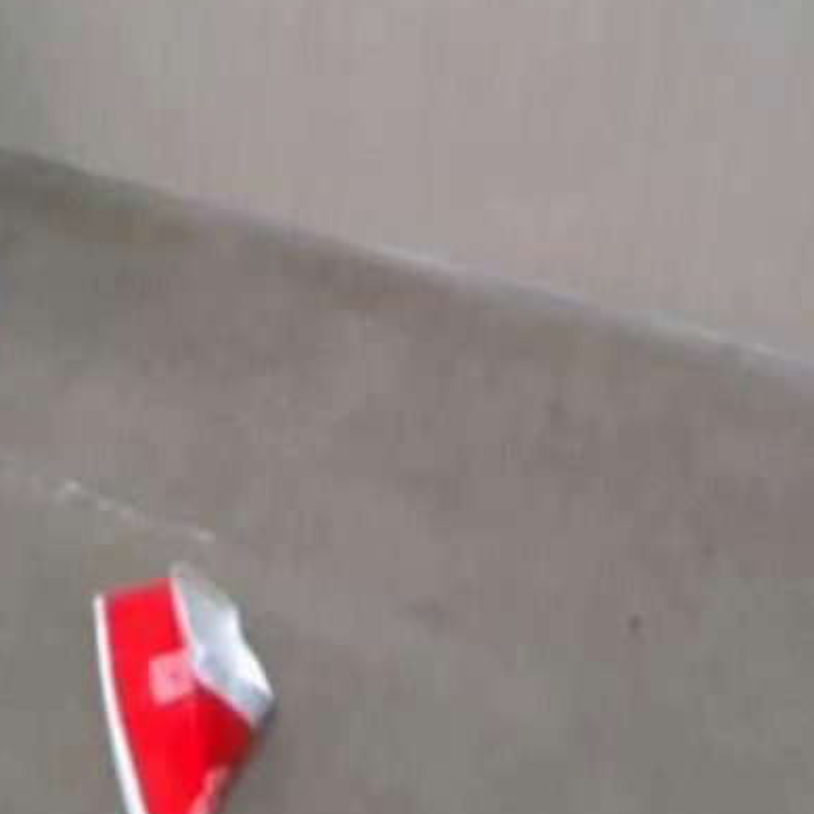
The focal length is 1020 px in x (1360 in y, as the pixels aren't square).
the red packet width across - 103 mm
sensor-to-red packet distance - 636 mm
